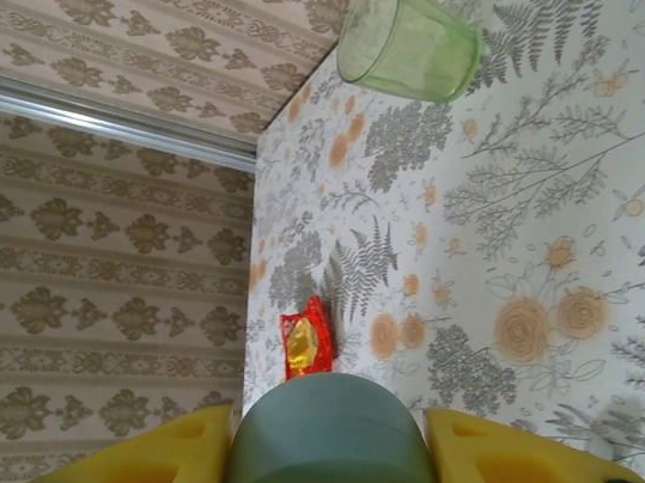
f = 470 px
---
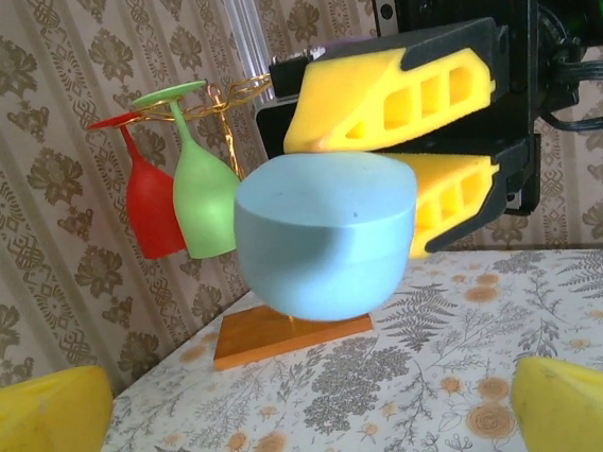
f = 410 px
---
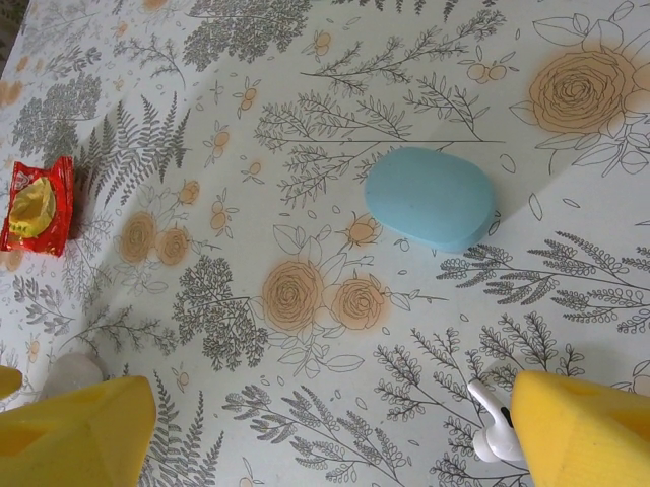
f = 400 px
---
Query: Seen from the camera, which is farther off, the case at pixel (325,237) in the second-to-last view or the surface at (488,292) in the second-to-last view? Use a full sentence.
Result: Checking the case at pixel (325,237) in the second-to-last view against the surface at (488,292) in the second-to-last view, the farther from the camera turns out to be the surface at (488,292) in the second-to-last view.
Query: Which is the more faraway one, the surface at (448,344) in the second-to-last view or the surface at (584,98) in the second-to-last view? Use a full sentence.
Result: Seen from the camera, of the surface at (448,344) in the second-to-last view and the surface at (584,98) in the second-to-last view the further one is the surface at (584,98) in the second-to-last view.
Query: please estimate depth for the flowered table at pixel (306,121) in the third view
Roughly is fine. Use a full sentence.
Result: The distance from the camera to the flowered table at pixel (306,121) in the third view is 10 inches.
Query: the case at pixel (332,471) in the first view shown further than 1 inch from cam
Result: Yep.
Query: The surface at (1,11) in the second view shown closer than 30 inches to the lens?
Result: Yep.
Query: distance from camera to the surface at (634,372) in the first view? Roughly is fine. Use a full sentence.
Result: Seen from the camera, the surface at (634,372) in the first view lies at a depth of 9 inches.
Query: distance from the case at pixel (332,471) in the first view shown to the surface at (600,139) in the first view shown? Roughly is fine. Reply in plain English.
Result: Straight-line distance, the case at pixel (332,471) in the first view shown to the surface at (600,139) in the first view shown: 11 inches.
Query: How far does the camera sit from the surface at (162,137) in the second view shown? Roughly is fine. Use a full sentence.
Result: The scene depth at the surface at (162,137) in the second view shown is 26 inches.
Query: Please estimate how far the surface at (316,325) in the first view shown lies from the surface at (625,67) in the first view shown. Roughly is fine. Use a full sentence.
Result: The distance separating the surface at (316,325) in the first view shown and the surface at (625,67) in the first view shown is roughly 14 inches.
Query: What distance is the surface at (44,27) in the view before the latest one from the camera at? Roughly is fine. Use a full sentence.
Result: The scene depth at the surface at (44,27) in the view before the latest one is 21 inches.
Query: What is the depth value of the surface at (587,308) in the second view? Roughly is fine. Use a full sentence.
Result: In camera coordinates, the surface at (587,308) in the second view has a depth of 18 inches.
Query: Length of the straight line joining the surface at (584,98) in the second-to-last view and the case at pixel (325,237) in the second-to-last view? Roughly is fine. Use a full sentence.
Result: Going straight from the surface at (584,98) in the second-to-last view to the case at pixel (325,237) in the second-to-last view covers 25 inches.
